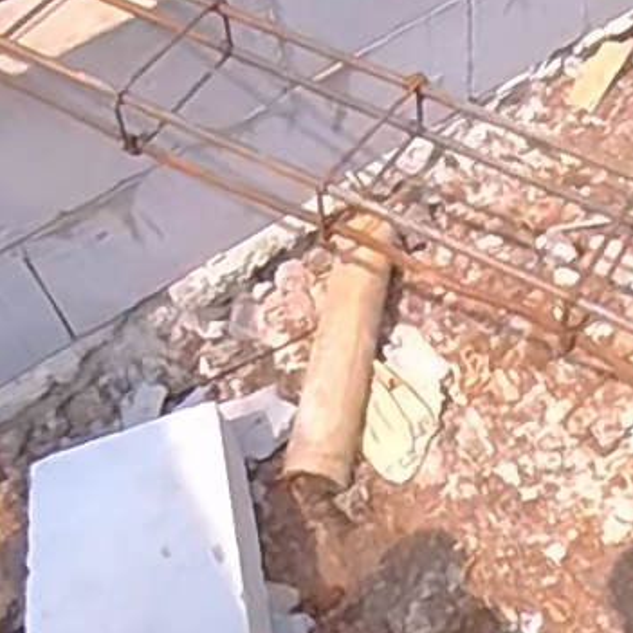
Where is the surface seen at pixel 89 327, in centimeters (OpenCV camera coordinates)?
(-26.7, 1.1, 123.7)

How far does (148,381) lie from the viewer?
1.280 metres

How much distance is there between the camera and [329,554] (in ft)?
3.536

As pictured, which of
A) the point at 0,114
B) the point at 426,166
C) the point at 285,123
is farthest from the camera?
the point at 426,166

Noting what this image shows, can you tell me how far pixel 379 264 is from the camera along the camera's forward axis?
4.039 ft

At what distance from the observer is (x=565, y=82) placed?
1437 mm

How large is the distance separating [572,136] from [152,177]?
24.47 inches

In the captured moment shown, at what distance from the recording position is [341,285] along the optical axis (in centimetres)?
124.2

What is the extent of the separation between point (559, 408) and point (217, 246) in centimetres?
45.6

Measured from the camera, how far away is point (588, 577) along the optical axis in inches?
38.12

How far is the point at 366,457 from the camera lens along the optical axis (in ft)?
3.767

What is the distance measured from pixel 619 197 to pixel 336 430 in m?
0.512

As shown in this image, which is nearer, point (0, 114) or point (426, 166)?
point (0, 114)

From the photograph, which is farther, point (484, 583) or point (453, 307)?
point (453, 307)

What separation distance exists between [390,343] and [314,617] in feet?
1.129

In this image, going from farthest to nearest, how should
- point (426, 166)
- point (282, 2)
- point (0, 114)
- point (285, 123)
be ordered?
point (426, 166)
point (285, 123)
point (282, 2)
point (0, 114)

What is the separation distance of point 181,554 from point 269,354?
36.0 cm

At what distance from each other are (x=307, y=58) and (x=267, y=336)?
0.367 m

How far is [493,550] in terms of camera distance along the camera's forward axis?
3.419ft

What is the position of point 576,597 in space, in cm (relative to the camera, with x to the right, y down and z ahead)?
(24.4, 26.3, 95.7)

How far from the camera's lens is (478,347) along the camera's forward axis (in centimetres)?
122.0

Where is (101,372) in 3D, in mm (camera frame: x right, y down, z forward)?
(-261, 66, 1284)

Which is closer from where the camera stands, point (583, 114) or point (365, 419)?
point (365, 419)
